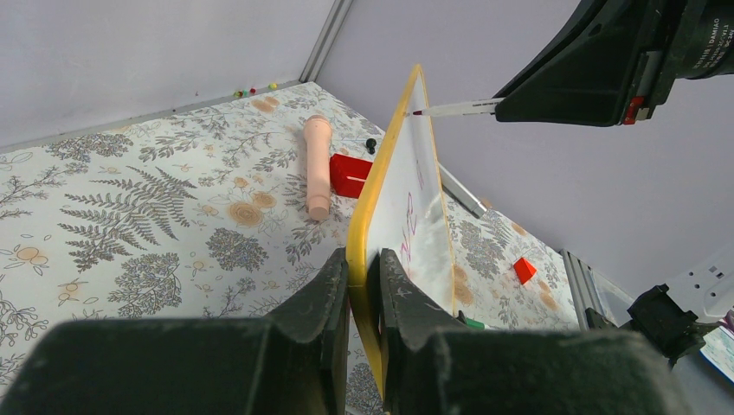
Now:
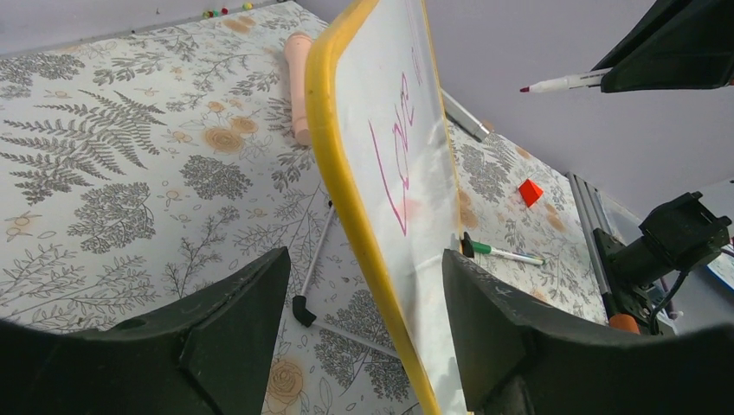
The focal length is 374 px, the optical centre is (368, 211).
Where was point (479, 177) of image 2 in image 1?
[476, 253]
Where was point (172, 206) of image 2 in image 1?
[197, 276]
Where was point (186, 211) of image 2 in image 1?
[209, 281]
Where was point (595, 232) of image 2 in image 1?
[588, 311]
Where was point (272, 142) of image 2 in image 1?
[287, 216]
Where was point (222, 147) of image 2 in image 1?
[243, 220]
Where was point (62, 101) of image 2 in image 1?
[113, 176]
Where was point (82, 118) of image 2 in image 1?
[128, 191]
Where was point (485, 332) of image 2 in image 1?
on the gripper
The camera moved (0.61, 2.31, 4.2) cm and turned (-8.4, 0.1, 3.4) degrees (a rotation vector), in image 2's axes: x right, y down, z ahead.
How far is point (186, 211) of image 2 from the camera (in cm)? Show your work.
Match in image 1: (209, 281)
Lens distortion: small
Corrected for the turn = (209, 281) rotated by (8.4, -0.1, -3.4) degrees = (214, 235)
Disparity in x = 214 - 186 = 28 px
Pixels from centre = 214 - 368 = -154 px
Depth = (focal length × move right - pixels from centre × move ahead) / disparity = (374 × 0.61 - (-154) × 4.2) / 28 = (228.14 - (-646.8)) / 28 = 874.94 / 28 = 31.2 cm
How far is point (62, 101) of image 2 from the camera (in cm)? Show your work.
Match in image 1: (113, 176)
Lens distortion: small
Corrected for the turn = (113, 176) rotated by (8.4, -0.1, -3.4) degrees = (103, 135)
Disparity in x = 103 - 62 = 41 px
Pixels from centre = 103 - 368 = -265 px
Depth = (focal length × move right - pixels from centre × move ahead) / disparity = (374 × 0.61 - (-265) × 4.2) / 41 = (228.14 - (-1113)) / 41 = 1341.14 / 41 = 32.7 cm
